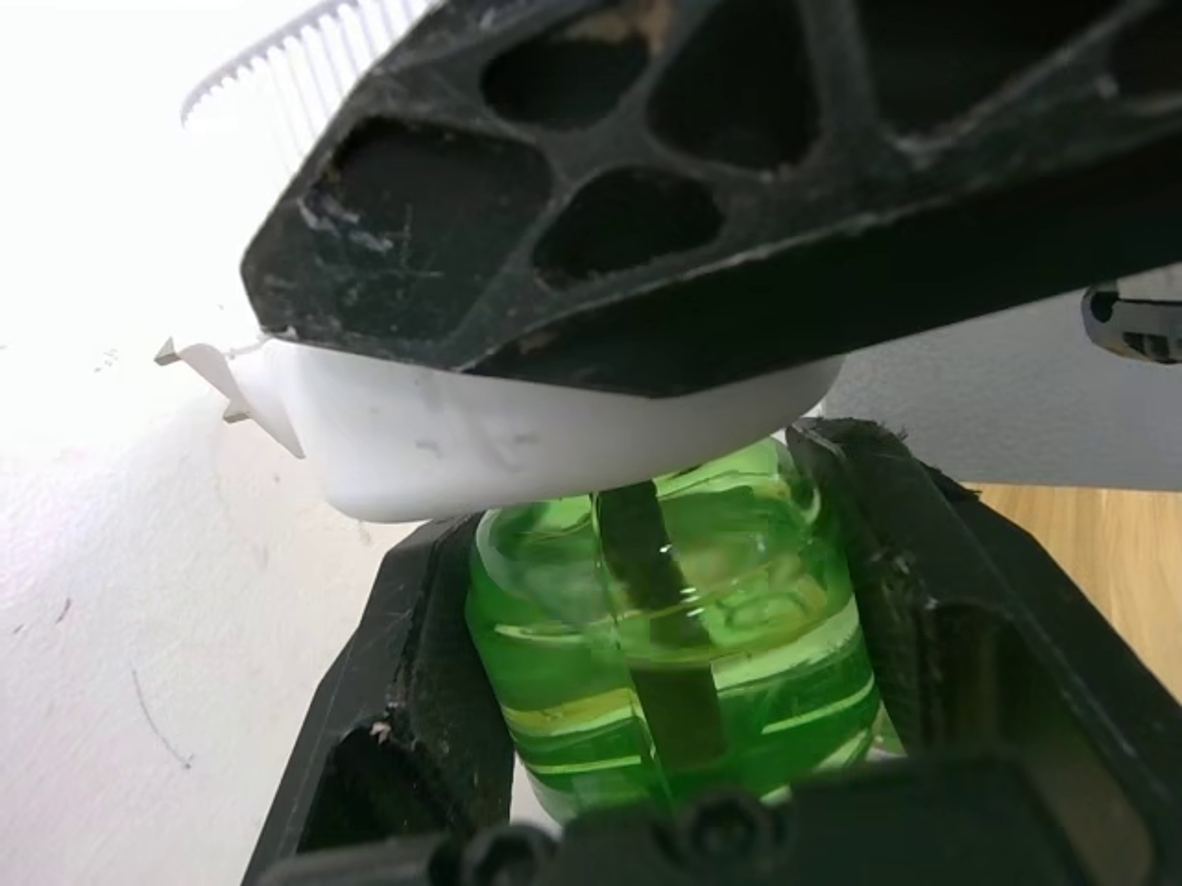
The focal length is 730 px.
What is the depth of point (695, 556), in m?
0.07
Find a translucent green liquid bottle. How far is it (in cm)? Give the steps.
Pixel: (667, 632)
Edges: (495, 689), (852, 596)
Size in pixels = sqrt((852 - 495)^2 + (689 - 596)^2) = 369 px
Real size ≈ 3.7 cm
Depth = focal length * real size / size in pixels = 730 * 3.7 / 369 = 7.3 cm
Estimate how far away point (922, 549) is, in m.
0.06
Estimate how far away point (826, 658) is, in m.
0.07
